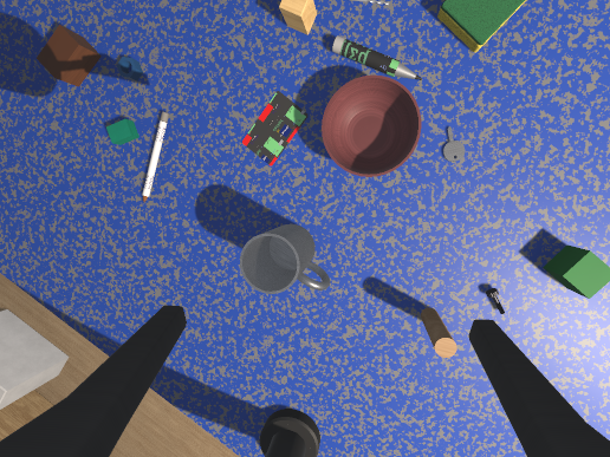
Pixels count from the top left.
the spot at pixel <532, 305> depth from viewpoint (cm):
36.9
real distance the key at <453, 148> to the bolt at <493, 295> (cm):
19.5
line length the cylinder at <439, 333> to the mug at <279, 260> (cm):
22.5
the key at <453, 148> camera distance (cm):
36.4
sensor-to-mug at <279, 260> distance (cm):
42.9
true distance the marker at <371, 58> to the block at <579, 271> (cm):
34.7
